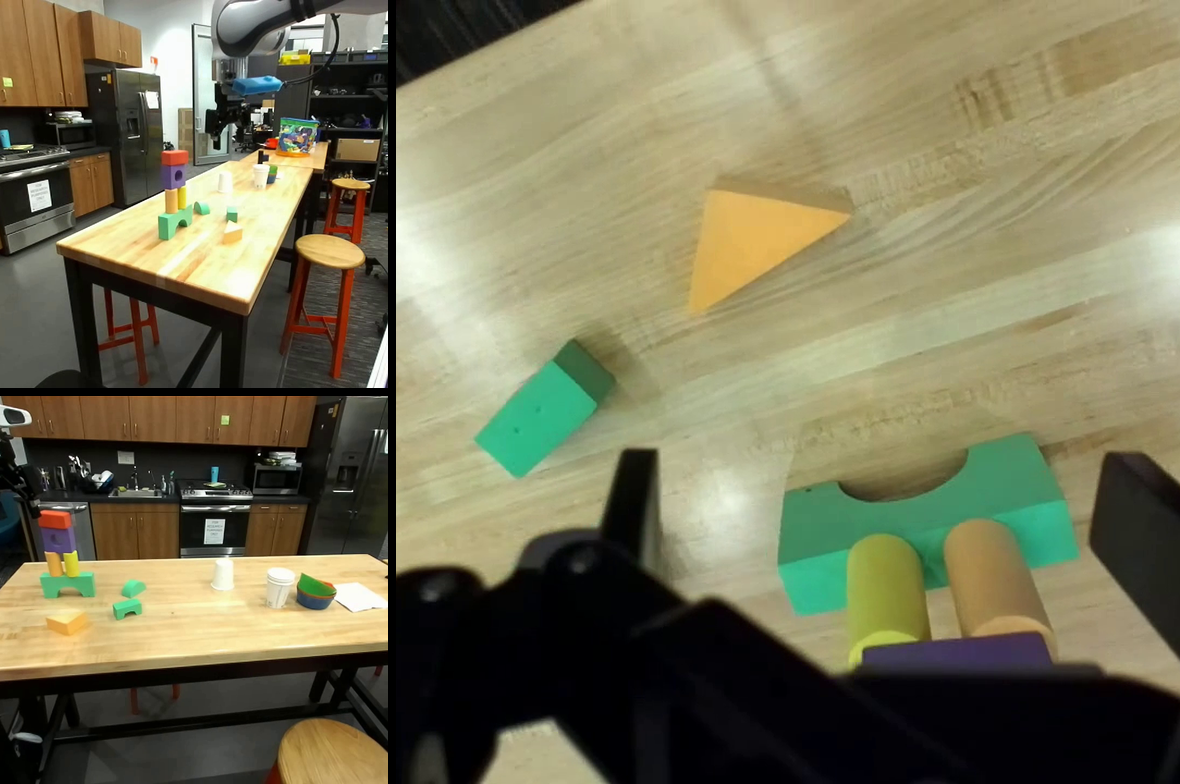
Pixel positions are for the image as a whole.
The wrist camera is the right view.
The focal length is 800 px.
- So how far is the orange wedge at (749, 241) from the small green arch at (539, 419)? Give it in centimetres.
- ~16.0 cm
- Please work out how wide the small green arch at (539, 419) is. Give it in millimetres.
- Looks like 39 mm.
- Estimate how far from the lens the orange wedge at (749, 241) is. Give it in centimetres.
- It's 40.2 cm away.
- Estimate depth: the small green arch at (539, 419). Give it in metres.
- I'd say 0.458 m.
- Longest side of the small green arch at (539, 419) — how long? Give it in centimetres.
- It's about 8.3 cm long.
